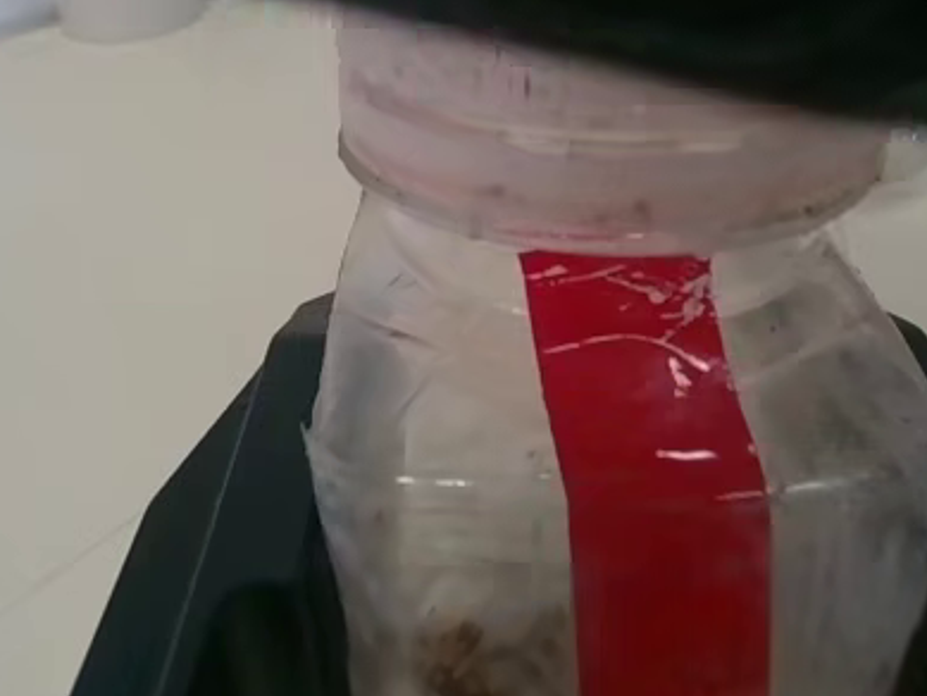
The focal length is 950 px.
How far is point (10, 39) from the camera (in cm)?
54.9
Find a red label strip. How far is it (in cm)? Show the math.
Location: (692, 566)
Endpoints: (569, 531), (766, 506)
Span in the image = sqrt((766 - 569)**2 + (531 - 506)**2) = 199 px
Physical span ~ 1.2 cm
Distance = focal length * physical span / span in the image = 950 * 1.2 / 199 = 5.7 cm
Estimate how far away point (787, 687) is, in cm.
6.1
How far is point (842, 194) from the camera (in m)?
0.062
